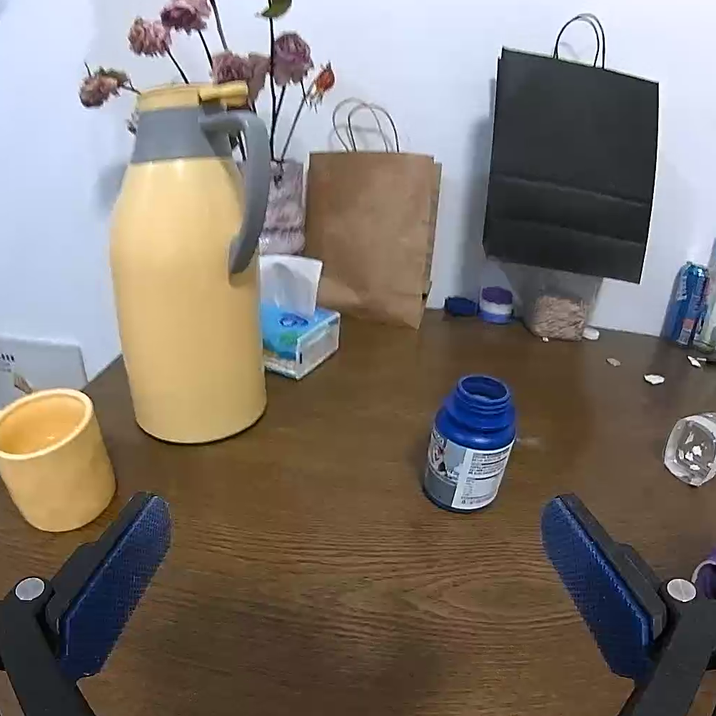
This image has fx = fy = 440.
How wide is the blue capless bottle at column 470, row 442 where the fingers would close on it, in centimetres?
Roughly 6.1 centimetres
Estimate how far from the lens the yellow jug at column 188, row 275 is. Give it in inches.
Roughly 12.4 inches
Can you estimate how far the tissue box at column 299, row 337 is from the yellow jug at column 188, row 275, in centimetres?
Roughly 18.2 centimetres
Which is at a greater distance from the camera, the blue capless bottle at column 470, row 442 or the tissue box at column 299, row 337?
The tissue box
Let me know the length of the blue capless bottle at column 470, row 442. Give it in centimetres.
Roughly 10.8 centimetres
